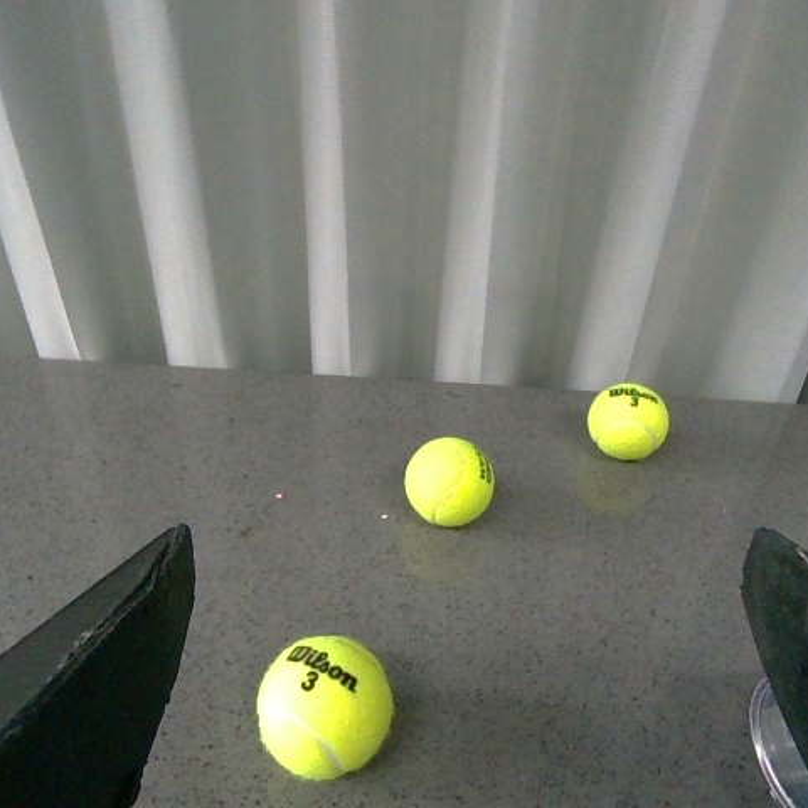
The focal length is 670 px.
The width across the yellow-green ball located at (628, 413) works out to 2.7 in.
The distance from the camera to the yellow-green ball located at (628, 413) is 22.6 in.
